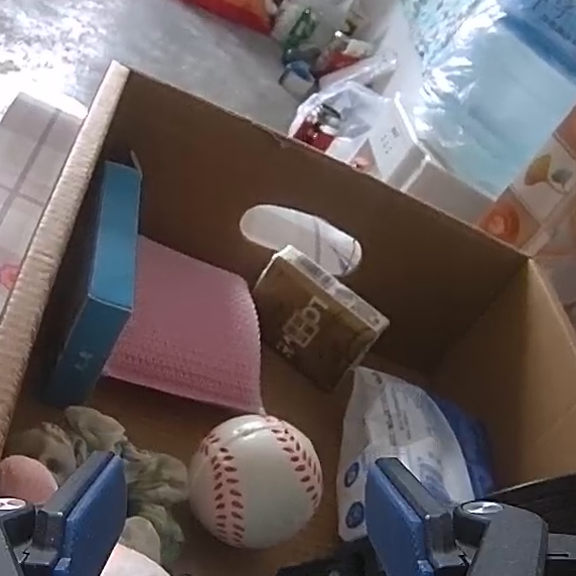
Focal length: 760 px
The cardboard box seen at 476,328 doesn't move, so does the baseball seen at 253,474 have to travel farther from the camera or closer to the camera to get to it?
farther
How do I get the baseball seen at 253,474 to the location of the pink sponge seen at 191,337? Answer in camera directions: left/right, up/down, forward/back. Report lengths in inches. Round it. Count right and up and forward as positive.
-1, 2, 3
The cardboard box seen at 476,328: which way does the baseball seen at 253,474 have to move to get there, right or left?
right
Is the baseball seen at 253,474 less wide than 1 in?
no
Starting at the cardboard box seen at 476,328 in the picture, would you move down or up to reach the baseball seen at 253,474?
down
